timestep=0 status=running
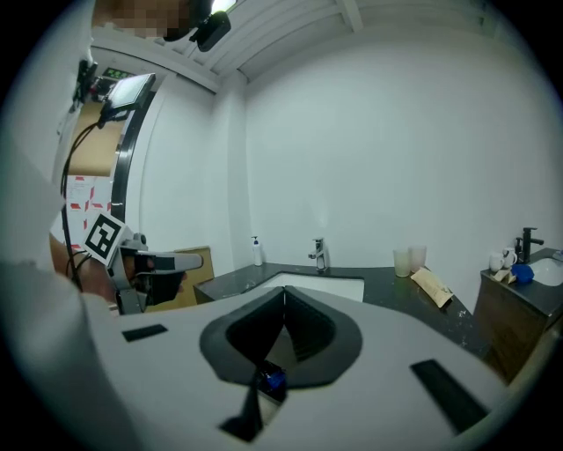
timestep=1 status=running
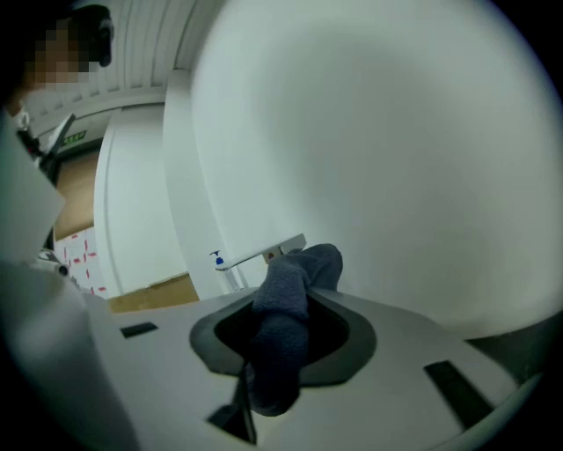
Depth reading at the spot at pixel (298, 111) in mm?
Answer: 165 mm
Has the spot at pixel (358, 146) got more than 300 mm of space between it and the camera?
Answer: No
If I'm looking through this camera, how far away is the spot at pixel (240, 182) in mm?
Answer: 351 mm
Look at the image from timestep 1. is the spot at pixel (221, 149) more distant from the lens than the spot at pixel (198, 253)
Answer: No
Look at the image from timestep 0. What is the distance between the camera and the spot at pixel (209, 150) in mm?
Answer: 1041 mm
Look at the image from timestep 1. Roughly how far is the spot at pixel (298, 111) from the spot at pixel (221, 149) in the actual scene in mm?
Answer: 351 mm
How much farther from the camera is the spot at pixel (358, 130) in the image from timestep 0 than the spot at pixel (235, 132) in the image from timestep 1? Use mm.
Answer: 293 mm
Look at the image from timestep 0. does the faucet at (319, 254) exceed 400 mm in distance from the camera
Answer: Yes
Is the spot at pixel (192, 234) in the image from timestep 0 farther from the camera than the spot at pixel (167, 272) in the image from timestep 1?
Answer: Yes
